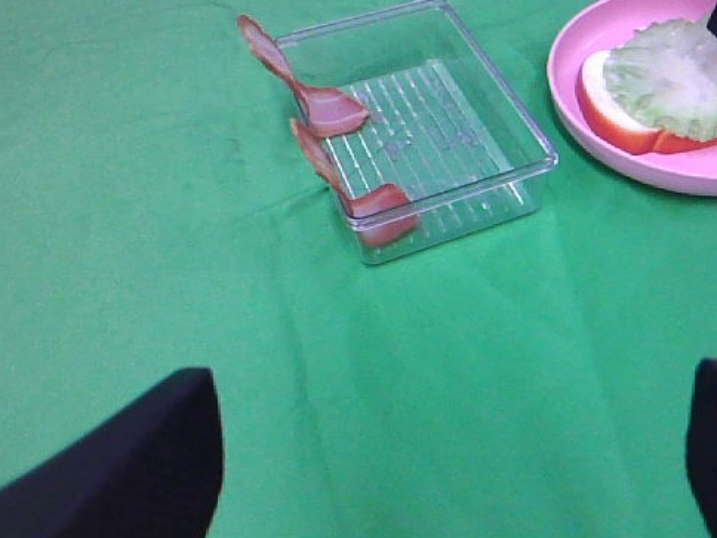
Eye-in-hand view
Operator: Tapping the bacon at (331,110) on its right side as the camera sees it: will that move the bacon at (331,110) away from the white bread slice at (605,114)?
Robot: yes
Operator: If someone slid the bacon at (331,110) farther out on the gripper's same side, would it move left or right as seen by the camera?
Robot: left
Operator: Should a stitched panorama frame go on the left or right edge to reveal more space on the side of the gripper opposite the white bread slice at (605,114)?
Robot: left
